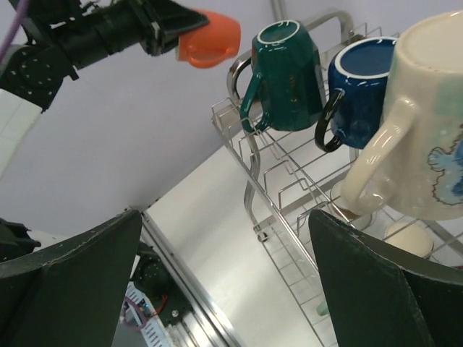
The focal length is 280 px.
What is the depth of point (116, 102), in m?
0.714
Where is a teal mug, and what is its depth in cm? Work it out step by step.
Position in the image: (286, 79)
Opposite edges: (279, 22), (283, 130)
Size in pixels = √((283 − 279)² + (130 − 22)²) = 108 px
Real size ≈ 12.2 cm
Distance from the camera = focal length × real size ÷ size in pixels = 280 × 12.2 ÷ 108 = 31.6 cm
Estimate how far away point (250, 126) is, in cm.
34.7
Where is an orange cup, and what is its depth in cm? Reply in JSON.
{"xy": [206, 46], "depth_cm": 44.6}
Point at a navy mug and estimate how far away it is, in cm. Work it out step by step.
Position in the image: (359, 69)
Opposite edges: (344, 143), (365, 39)
Size in pixels = √((365 − 344)² + (143 − 39)²) = 106 px
Real size ≈ 10.7 cm
Distance from the camera = focal length × real size ÷ size in pixels = 280 × 10.7 ÷ 106 = 28.3 cm
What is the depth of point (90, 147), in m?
0.727
